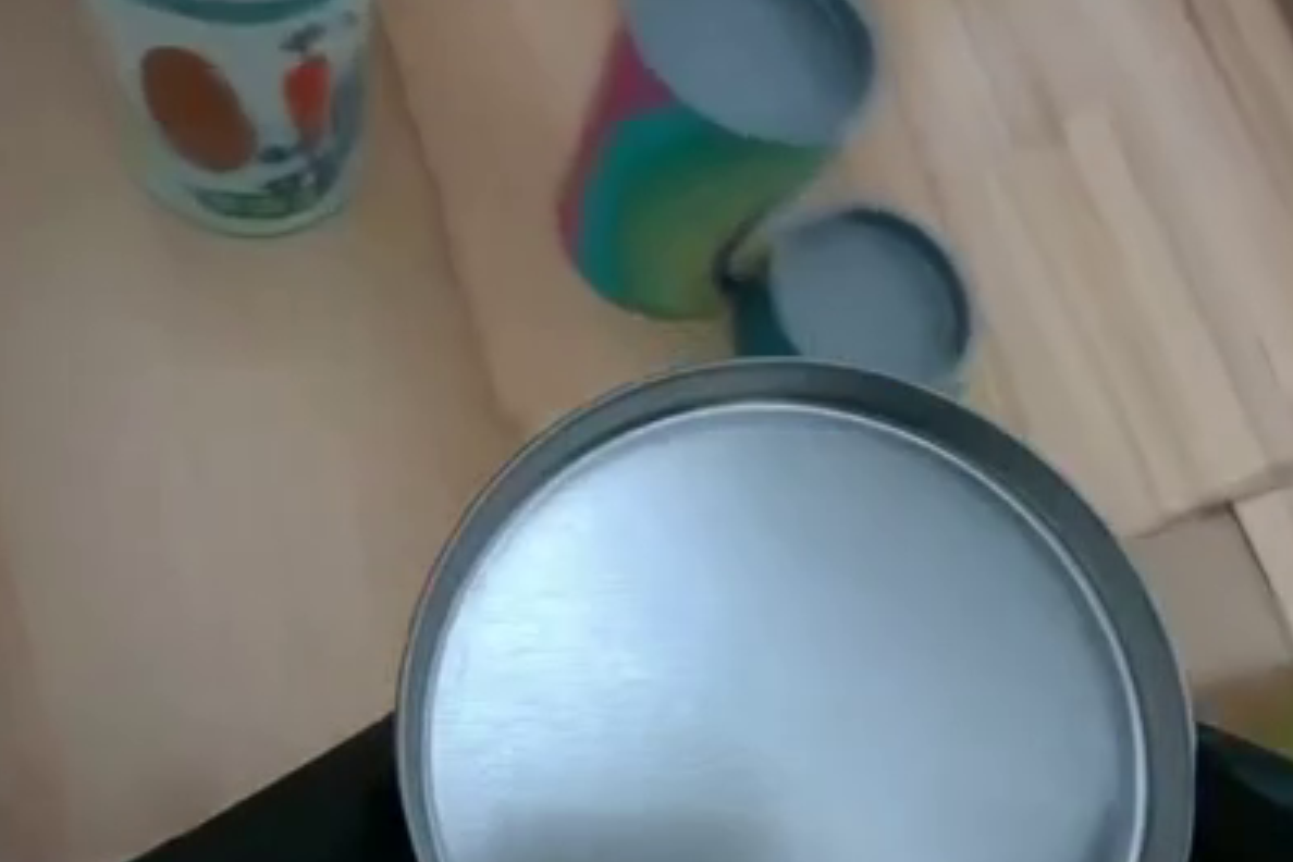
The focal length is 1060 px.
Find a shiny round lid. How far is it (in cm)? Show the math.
Location: (795, 749)
Opposite edges: (399, 749), (1193, 749)
Size in the image = 1193 - 399 = 794 px
Actual size ≈ 6.7 cm
Distance = focal length * actual size / size in the image = 1060 * 6.7 / 794 = 8.9 cm
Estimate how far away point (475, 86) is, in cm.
31.6
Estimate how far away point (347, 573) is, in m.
0.266
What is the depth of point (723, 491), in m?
0.098
